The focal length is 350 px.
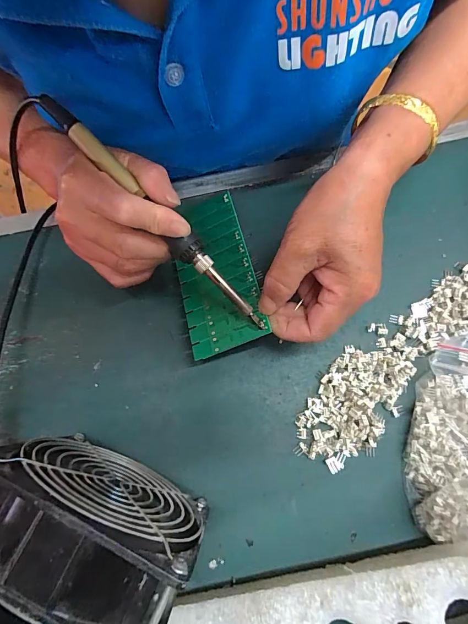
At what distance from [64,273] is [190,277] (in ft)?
0.38

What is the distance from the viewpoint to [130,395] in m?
0.28

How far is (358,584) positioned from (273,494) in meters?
0.07

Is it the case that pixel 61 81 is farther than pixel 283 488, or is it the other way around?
pixel 283 488

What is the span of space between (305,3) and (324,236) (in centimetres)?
12.3

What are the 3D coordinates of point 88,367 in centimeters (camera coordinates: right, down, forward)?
(-12.1, 4.6, 28.9)

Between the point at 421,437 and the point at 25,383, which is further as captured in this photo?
the point at 25,383

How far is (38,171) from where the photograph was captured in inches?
11.46

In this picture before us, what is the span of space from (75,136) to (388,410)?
302 mm

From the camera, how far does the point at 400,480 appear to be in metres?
0.26

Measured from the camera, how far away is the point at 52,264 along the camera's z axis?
12.31 inches

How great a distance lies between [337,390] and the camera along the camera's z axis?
0.28 m

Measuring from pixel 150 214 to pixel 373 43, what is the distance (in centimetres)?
17.1

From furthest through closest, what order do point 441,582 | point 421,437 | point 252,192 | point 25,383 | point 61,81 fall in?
1. point 252,192
2. point 25,383
3. point 421,437
4. point 61,81
5. point 441,582

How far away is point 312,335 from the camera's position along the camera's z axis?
232 millimetres

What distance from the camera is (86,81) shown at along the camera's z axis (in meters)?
0.23

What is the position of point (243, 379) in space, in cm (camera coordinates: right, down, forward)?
(0.7, 5.6, 28.5)

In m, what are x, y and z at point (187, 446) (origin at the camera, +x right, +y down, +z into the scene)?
(-0.036, 0.103, 0.268)

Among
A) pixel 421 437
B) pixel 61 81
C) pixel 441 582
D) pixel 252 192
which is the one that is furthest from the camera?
pixel 252 192

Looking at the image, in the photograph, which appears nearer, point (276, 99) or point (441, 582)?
point (441, 582)

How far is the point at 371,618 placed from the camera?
20.0cm

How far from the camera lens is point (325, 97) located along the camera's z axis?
237mm

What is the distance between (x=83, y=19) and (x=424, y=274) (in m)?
0.30
